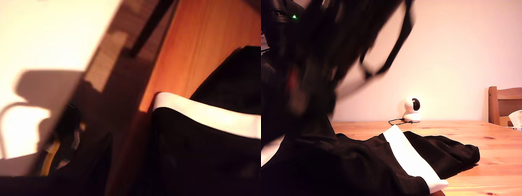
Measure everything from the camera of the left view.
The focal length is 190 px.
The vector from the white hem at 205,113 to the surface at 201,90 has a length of 4 centimetres.
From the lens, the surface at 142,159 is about 21 centimetres away.
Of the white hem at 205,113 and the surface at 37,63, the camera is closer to the surface at 37,63.
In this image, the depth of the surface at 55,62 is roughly 20 centimetres.
